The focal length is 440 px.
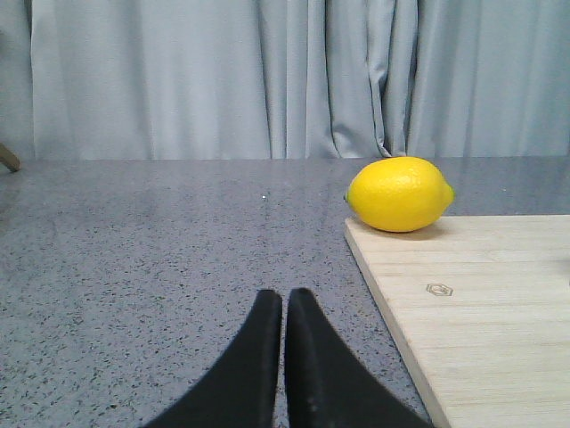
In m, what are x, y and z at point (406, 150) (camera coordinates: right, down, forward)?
(0.208, -0.079, 0.758)

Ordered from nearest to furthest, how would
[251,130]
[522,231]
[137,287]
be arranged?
[137,287], [522,231], [251,130]

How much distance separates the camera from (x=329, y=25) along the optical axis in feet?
2.231

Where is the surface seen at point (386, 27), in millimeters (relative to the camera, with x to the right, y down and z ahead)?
(153, -254, 665)

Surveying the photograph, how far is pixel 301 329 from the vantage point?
3.51 inches

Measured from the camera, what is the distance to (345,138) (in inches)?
29.27

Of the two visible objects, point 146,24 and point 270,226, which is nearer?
point 270,226

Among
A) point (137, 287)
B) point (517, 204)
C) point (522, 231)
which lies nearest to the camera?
point (137, 287)

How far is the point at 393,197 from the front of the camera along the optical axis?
36.4cm

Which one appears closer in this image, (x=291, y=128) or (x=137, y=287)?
(x=137, y=287)

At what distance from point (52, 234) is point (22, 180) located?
226 mm

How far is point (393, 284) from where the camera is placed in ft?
1.013

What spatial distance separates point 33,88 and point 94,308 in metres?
0.494

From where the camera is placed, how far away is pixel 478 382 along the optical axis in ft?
0.719

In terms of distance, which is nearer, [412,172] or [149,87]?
[412,172]

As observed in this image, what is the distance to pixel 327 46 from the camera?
690 millimetres

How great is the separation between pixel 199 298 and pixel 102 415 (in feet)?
0.364

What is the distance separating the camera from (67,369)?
252mm

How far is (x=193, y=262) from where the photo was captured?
0.378m

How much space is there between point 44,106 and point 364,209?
0.546 metres

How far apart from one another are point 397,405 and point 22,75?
750mm

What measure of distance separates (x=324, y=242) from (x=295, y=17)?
1.295ft

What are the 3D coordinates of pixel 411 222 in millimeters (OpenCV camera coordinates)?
(106, 22, 370)
